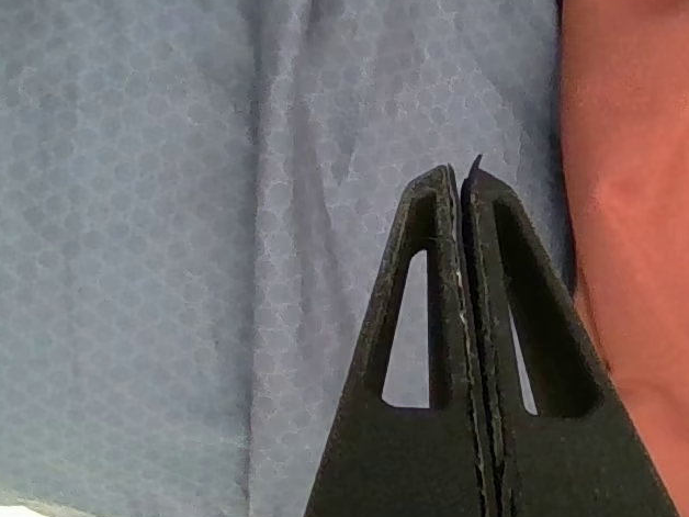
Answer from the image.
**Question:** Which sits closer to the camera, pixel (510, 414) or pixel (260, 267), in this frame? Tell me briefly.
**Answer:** Closer: pixel (510, 414)

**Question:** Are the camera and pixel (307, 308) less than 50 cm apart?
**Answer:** Yes

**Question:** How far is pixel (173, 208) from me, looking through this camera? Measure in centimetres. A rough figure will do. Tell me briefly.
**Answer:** Roughly 22 cm from the viewpoint.

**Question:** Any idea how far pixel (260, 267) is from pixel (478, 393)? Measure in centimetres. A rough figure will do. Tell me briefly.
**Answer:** Somewhere around 14 cm.

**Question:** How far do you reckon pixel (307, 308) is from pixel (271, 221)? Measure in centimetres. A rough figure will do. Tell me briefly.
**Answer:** Around 3 cm.

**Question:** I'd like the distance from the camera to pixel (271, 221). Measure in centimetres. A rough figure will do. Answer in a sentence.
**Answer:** It's 22 cm away.

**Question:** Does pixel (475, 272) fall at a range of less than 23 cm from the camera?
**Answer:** Yes

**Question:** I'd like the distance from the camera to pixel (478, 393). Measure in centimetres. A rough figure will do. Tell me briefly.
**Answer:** Estimated at 8 cm.

